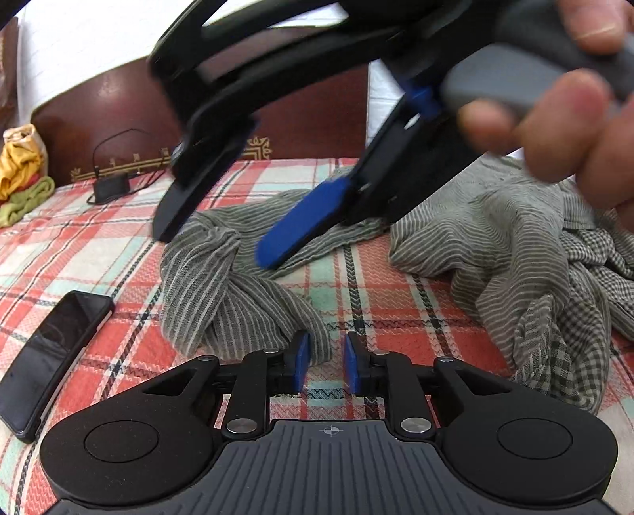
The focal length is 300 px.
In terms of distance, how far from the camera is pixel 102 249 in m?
0.264

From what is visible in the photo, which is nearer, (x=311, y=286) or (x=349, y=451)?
(x=349, y=451)

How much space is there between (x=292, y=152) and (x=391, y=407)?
505mm

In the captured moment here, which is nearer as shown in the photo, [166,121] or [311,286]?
[311,286]

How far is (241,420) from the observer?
61 millimetres

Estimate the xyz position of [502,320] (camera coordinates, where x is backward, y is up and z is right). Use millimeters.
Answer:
(-162, -32, 109)

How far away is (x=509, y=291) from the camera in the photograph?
0.553 ft

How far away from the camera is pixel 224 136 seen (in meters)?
0.080

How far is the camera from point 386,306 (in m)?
0.201

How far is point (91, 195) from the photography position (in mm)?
429

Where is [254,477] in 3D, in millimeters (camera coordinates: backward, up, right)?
(-43, -38, -13)

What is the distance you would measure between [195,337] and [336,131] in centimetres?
44.6

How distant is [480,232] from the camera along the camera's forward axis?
0.706 ft

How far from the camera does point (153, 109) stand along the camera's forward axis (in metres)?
0.445

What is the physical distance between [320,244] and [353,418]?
0.496ft

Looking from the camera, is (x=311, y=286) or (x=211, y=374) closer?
(x=211, y=374)

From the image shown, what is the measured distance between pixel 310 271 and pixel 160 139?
18.71 inches
